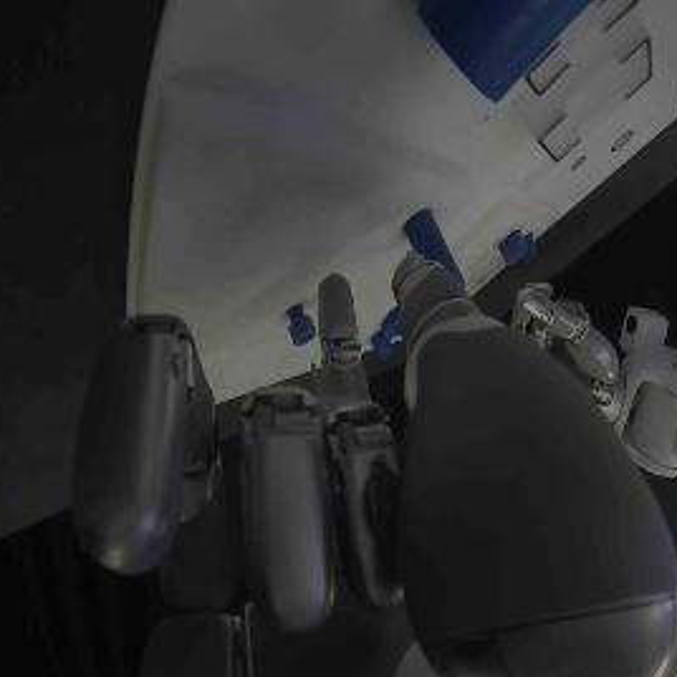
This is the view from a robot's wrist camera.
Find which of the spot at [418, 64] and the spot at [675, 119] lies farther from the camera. the spot at [675, 119]
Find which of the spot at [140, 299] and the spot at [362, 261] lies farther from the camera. the spot at [362, 261]
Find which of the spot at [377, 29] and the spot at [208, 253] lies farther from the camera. the spot at [208, 253]
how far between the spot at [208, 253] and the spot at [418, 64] 0.093 meters
